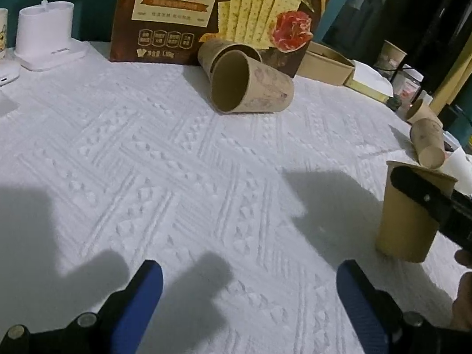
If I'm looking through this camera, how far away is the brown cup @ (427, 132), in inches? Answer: The depth is 16.4 inches.
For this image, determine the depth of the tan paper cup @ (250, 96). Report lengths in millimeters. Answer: It's about 278 millimeters away.
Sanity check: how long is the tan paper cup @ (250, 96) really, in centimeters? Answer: Around 9.8 centimeters, longest side.
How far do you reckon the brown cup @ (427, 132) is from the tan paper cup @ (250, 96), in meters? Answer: Around 0.357 meters, point to point.
